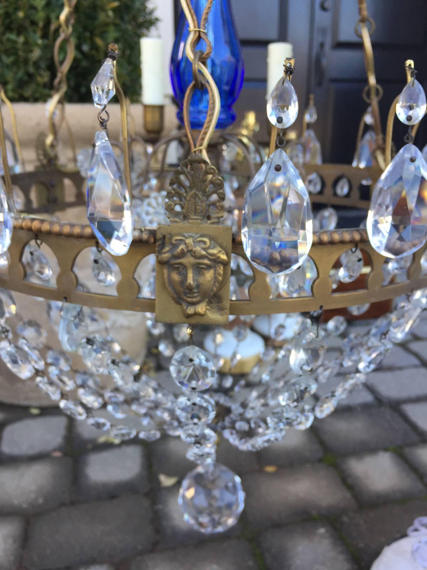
Which sits further from the lens, the white candle sleeve at (152, 71) or the faceted crystal pendant at (277, 216)? Answer: For the faceted crystal pendant at (277, 216) versus the white candle sleeve at (152, 71), the deeper object is the white candle sleeve.
Could you check which is nearer to the camera, the spot at (304, 385) or the spot at (289, 216)? Answer: Of the spot at (304, 385) and the spot at (289, 216), nearest the camera position is the spot at (289, 216).
From where this photo was taken, how far away is the square brass plaque? Answer: The square brass plaque lies at roughly 37.7 centimeters from the camera.
What's the depth to the bronze female face mask? Answer: The bronze female face mask appears at a camera distance of 37.6 centimeters.
